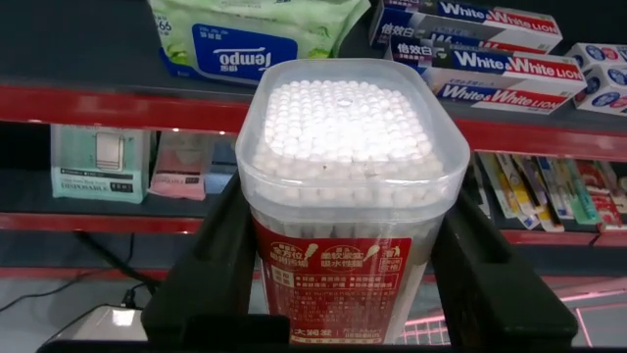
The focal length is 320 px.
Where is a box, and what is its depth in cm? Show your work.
Pixel: (504, 28)
Edge pixels: (372, 23), (558, 29)
Size in the image = sqrt((558 - 372)^2 + (29 - 23)^2) = 186 px
Physical size ≈ 23.7 cm
Depth = focal length * physical size / size in the image = 320 * 23.7 / 186 = 40.8 cm
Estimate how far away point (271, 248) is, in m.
0.097
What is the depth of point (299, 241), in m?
0.092
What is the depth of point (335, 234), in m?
0.090
